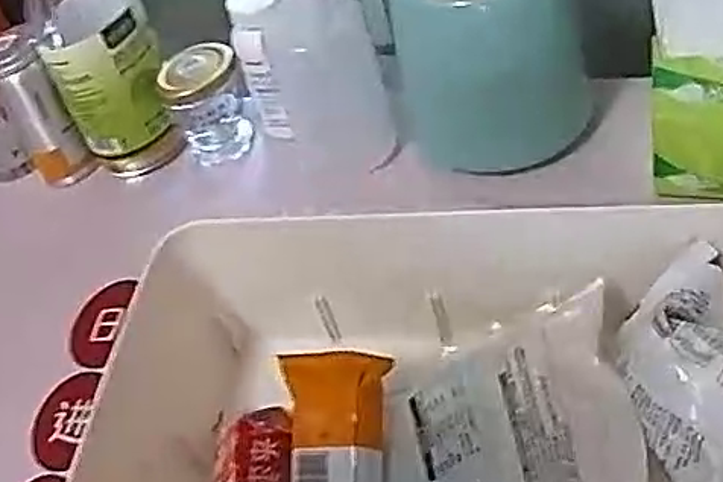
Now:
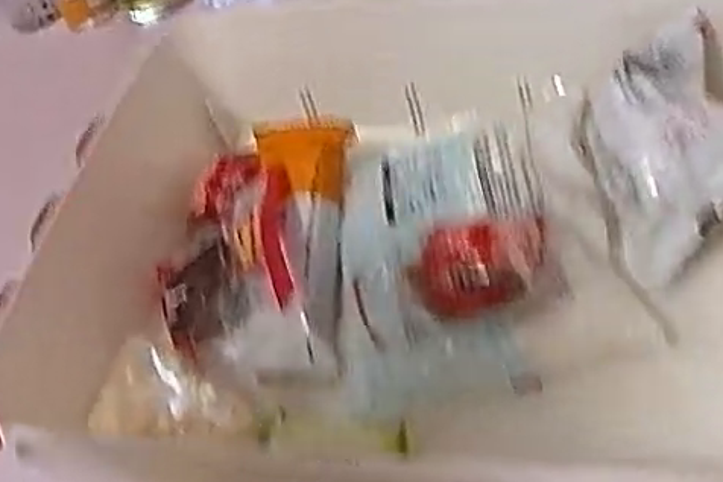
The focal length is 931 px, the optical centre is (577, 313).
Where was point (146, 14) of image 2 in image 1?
[129, 174]
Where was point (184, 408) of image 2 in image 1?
out of view
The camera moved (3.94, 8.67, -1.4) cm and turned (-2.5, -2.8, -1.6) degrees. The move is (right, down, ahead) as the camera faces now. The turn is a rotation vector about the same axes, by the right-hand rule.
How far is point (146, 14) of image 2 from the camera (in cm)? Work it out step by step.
Match in image 1: (129, 174)
Lens distortion: too large to triangulate
Estimated depth ≈ 59.1 cm
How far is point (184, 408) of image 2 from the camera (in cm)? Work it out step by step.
Match in image 1: out of view, so can't triangulate
Estimated depth ≈ 35.6 cm
